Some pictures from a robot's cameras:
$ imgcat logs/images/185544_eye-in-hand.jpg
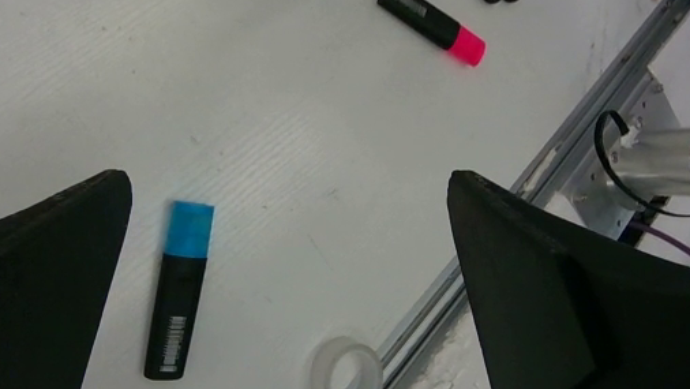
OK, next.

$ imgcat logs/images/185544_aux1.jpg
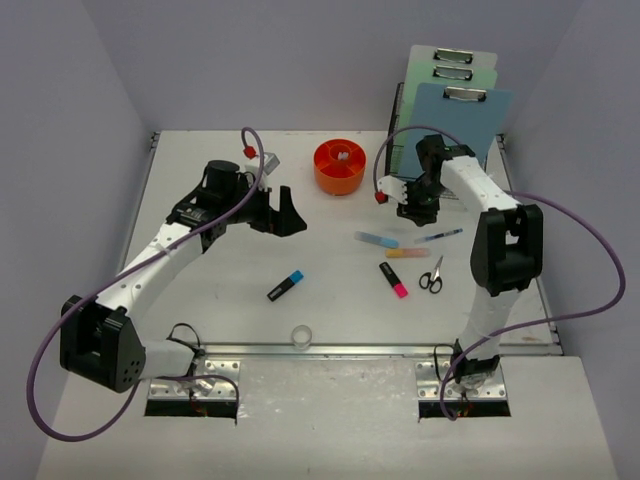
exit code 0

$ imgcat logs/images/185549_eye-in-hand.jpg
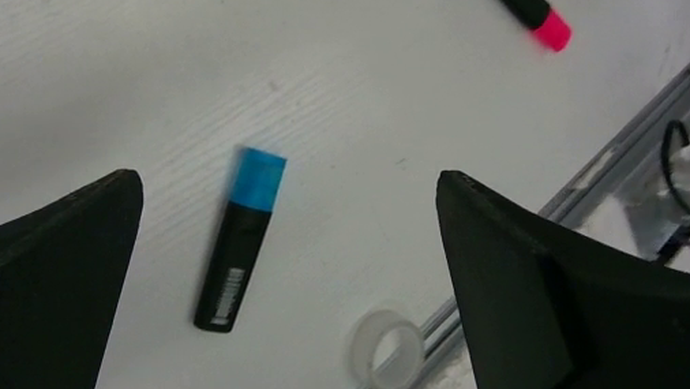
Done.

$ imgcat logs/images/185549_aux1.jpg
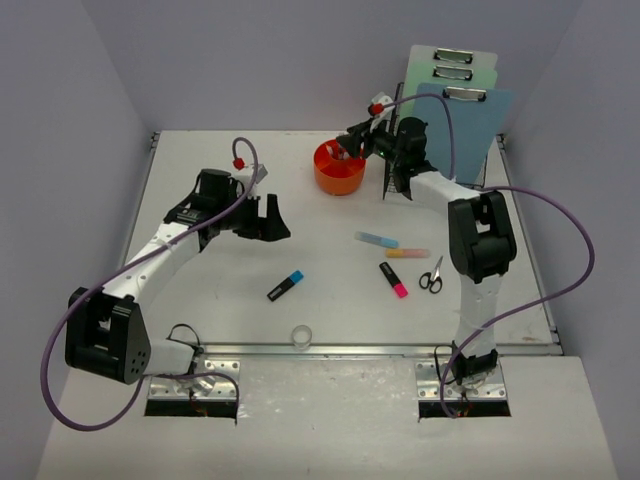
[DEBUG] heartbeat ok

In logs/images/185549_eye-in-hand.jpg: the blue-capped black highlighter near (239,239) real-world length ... 0.104 meters.
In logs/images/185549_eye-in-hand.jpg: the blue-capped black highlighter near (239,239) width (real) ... 0.025 meters.
